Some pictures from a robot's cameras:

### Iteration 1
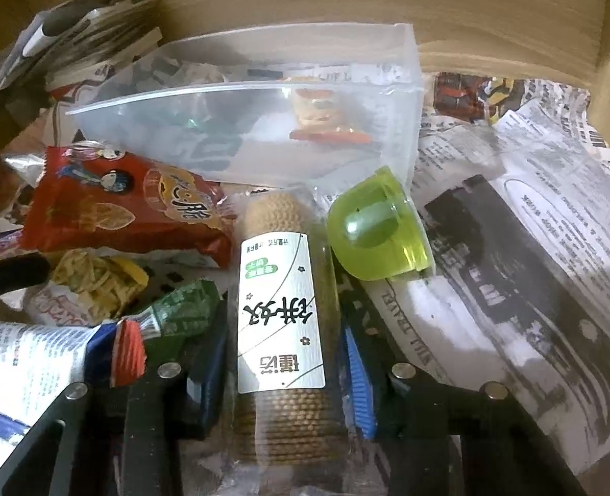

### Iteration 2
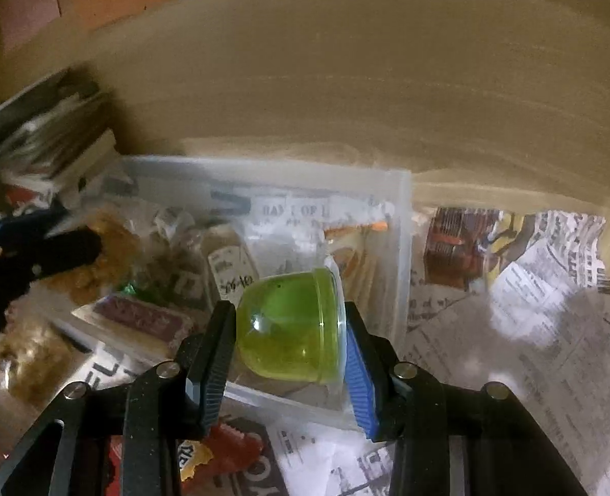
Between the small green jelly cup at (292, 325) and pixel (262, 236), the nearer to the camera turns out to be the small green jelly cup at (292, 325).
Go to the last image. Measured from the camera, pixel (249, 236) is 0.28 m away.
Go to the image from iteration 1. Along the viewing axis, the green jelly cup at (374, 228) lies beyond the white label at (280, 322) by 0.04 m.
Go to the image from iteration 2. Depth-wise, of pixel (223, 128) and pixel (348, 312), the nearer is pixel (348, 312).
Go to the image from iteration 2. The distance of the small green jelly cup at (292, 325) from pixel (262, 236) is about 0.18 m.
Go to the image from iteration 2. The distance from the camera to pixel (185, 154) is 0.30 m.
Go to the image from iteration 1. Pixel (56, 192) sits 0.11 m from the camera.
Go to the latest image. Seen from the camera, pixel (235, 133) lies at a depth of 0.27 m.
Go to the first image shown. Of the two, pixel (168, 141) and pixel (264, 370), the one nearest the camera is pixel (264, 370).
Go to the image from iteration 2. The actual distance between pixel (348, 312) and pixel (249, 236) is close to 0.19 m.
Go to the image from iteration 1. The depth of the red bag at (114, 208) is 0.12 m.
